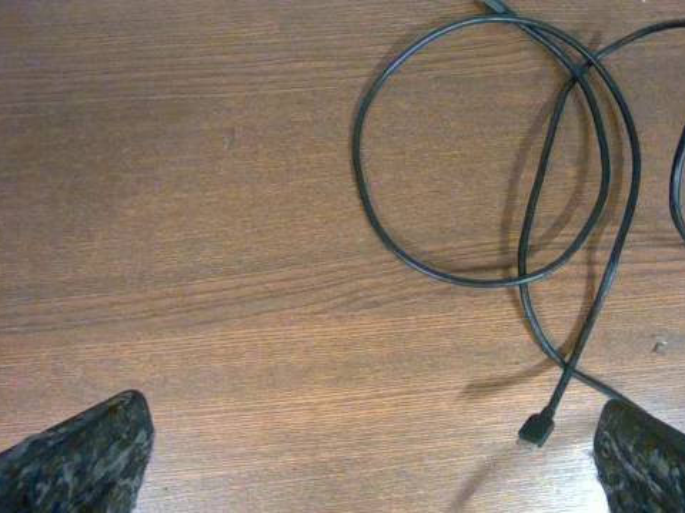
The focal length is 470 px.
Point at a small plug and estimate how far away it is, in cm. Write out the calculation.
Location: (535, 429)
Endpoints: (528, 442), (547, 413)
Span in the image = √((547 − 528)² + (442 − 413)²) = 35 px
Actual span ≈ 2.3 cm
Distance from the camera = focal length × actual span / span in the image = 470 × 2.3 / 35 = 30.9 cm
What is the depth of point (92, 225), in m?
0.337
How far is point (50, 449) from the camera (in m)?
0.067
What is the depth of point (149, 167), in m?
0.344
